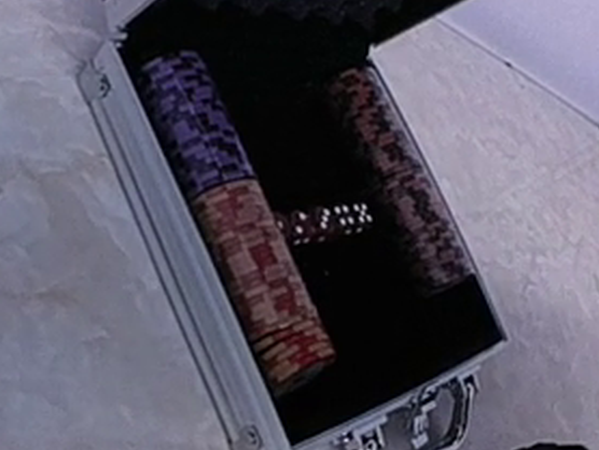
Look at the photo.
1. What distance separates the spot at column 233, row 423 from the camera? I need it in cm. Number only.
31.6
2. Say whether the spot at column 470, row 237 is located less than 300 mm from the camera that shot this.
no
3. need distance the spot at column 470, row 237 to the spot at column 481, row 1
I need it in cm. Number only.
28.4
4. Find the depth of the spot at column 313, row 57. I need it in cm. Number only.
43.4
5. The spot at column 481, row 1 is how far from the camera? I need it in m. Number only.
0.704
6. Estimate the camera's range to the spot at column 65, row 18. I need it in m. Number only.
0.374
